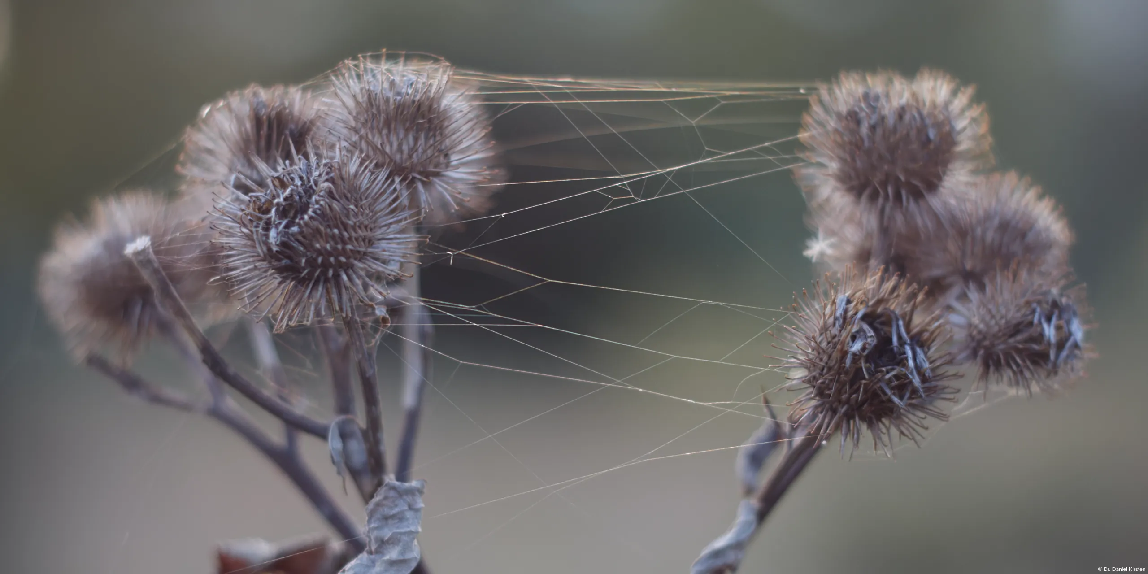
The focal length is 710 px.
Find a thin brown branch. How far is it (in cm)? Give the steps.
Pixel: (250, 435)
Endpoints: (89, 355), (365, 545)
Size in the image = √((365 − 89)² + (545 − 355)²) = 335 px
Actual size ≈ 5.0 cm
Distance = focal length × actual size ÷ size in the image = 710 × 5.0 ÷ 335 = 10.6 cm
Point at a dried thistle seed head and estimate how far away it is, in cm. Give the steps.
Pixel: (314, 238)
Endpoints: (224, 261), (415, 212)
Size in the image = √((415 − 224)² + (261 − 212)²) = 197 px
Actual size ≈ 2.5 cm
Distance = focal length × actual size ÷ size in the image = 710 × 2.5 ÷ 197 = 9.0 cm
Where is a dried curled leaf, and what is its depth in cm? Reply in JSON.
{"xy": [348, 450], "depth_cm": 9.4}
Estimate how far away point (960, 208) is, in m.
0.123
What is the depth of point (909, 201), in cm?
12.2
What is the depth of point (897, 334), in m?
0.094
